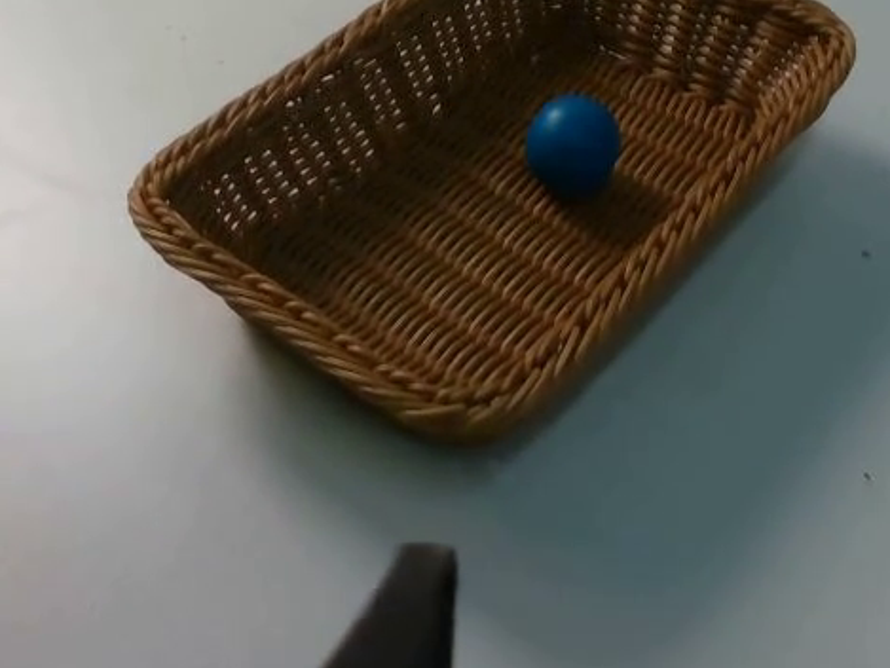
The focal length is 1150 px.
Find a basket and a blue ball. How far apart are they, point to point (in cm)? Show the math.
Basket: pixel (355, 204), depth ≈ 54.2 cm
Blue ball: pixel (575, 131), depth ≈ 51.6 cm
Gap in the image plane ≈ 10.6 cm
Depth gap = 54.2 − 51.6 = 2.6 cm
Straight-line distance = √(gap in the image plane² + depth gap²) = √(10.6² + 2.6²) = 10.9 cm
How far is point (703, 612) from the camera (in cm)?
41.7
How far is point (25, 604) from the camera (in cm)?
41.8
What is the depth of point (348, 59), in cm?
53.0
